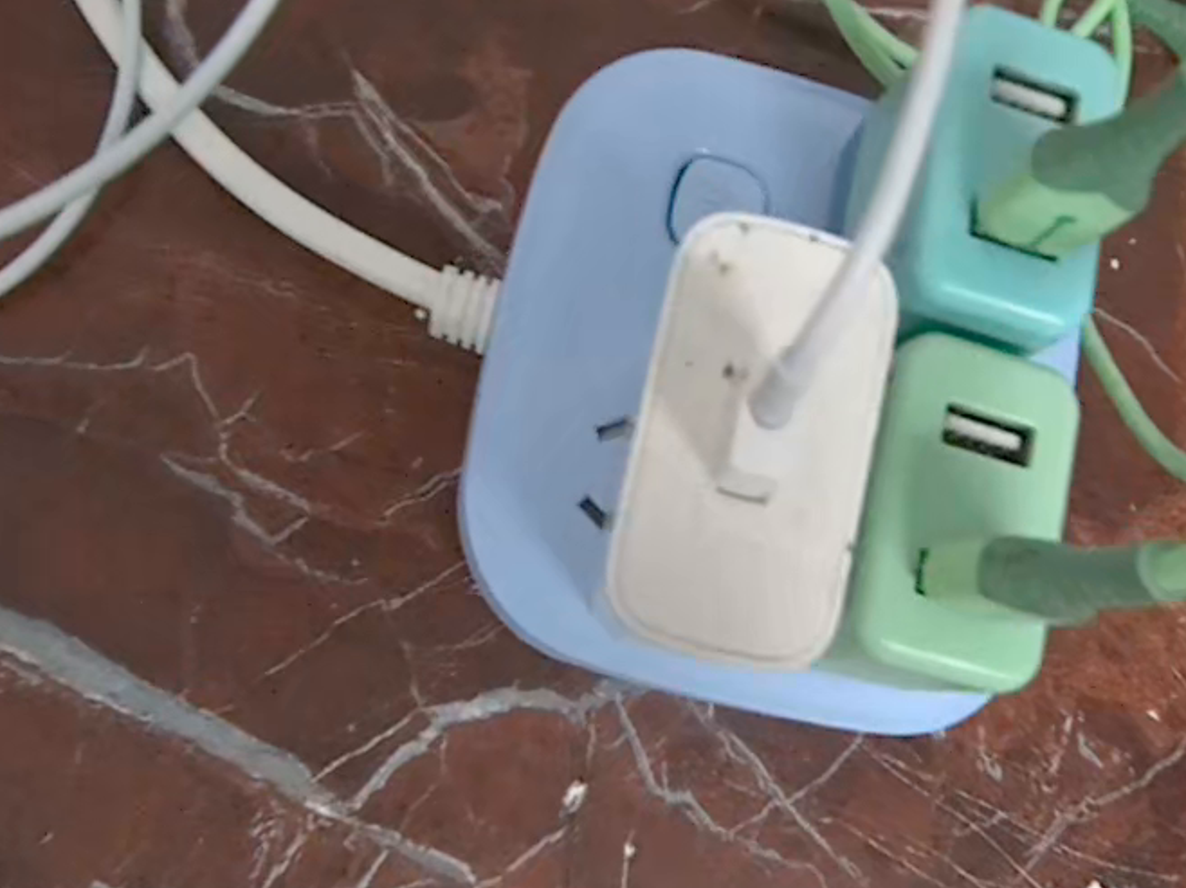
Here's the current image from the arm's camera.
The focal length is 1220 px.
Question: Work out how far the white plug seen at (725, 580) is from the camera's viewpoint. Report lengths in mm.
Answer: In camera coordinates, the white plug seen at (725, 580) has a depth of 131 millimeters.

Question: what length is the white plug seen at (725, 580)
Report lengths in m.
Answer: From one end to the other, the white plug seen at (725, 580) is roughly 0.046 meters.

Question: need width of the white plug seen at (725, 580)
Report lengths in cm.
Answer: The physical width of the white plug seen at (725, 580) comes out to 2.6 centimeters.

